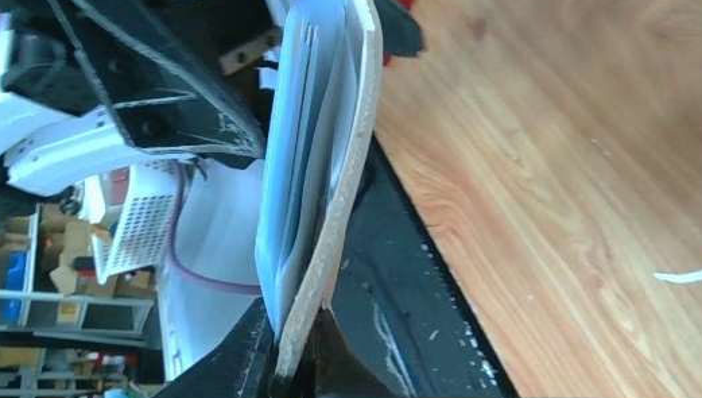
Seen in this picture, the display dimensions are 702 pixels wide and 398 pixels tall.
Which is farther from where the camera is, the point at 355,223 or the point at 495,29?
the point at 355,223

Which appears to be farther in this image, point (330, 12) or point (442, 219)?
point (442, 219)

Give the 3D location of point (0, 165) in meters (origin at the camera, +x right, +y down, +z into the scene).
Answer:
(-0.324, -0.031, 0.517)

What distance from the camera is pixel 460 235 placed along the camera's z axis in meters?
0.370

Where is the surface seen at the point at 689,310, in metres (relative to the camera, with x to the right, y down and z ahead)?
(0.140, 0.047, 0.244)

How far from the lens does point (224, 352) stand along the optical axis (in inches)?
4.00

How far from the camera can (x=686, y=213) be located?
9.96 inches

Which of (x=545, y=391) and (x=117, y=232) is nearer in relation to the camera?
(x=545, y=391)

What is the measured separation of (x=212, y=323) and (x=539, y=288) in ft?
1.737

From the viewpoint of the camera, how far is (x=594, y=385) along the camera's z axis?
0.274 m

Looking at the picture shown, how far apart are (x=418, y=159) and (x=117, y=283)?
4.140 meters

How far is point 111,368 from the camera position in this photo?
14.576 ft

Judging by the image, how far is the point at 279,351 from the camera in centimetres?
10.9

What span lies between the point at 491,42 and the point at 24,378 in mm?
4935

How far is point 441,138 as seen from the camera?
40.1 cm

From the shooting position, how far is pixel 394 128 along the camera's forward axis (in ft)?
1.485

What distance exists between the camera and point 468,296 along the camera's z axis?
35.4 centimetres

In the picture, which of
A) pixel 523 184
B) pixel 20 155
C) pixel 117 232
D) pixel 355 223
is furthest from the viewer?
pixel 117 232

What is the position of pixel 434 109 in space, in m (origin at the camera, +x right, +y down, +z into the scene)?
(0.057, -0.061, 0.412)

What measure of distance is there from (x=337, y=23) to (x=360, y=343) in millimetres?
346

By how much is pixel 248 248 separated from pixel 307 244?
22.34 inches

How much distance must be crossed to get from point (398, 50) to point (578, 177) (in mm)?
115

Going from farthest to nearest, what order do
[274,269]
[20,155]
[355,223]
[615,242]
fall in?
[20,155] → [355,223] → [615,242] → [274,269]
